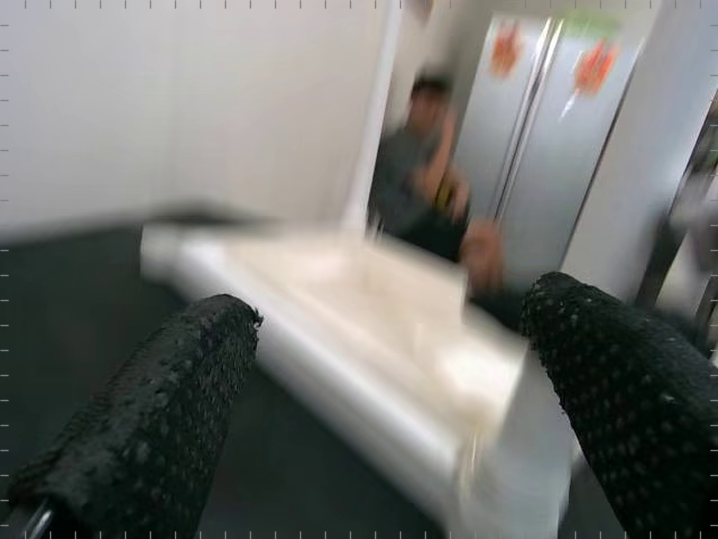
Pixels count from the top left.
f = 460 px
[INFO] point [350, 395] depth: 353 millimetres
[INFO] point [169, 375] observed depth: 65 millimetres
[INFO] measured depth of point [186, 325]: 78 millimetres
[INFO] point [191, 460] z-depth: 67 millimetres
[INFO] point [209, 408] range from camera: 74 millimetres
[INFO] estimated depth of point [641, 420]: 65 millimetres
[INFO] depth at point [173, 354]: 70 millimetres
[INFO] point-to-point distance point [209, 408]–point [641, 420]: 65 millimetres
